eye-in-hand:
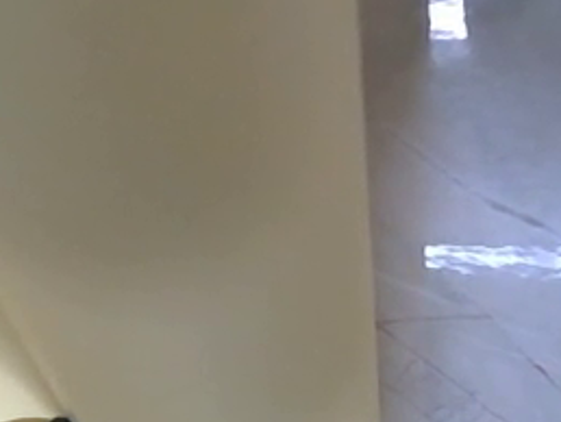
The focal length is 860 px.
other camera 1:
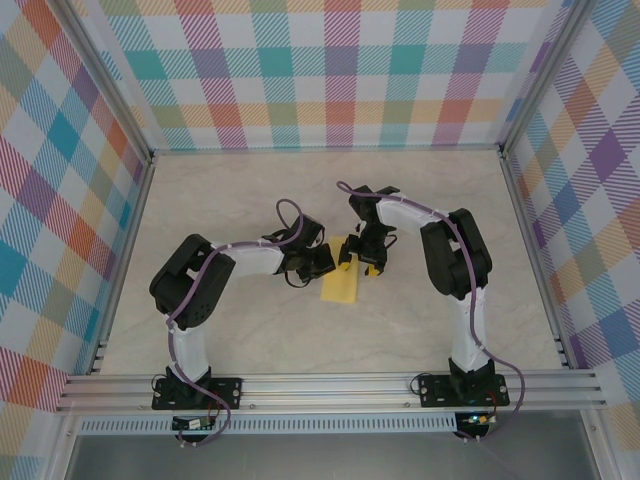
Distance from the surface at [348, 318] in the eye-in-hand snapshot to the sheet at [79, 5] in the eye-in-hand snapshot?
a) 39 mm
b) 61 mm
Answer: a)
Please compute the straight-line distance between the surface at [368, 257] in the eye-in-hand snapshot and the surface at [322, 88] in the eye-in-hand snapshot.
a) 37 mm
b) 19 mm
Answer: b)
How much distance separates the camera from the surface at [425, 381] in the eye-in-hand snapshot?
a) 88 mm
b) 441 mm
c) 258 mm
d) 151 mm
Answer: a)
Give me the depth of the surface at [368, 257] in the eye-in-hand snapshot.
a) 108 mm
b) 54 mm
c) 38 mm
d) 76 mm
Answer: d)
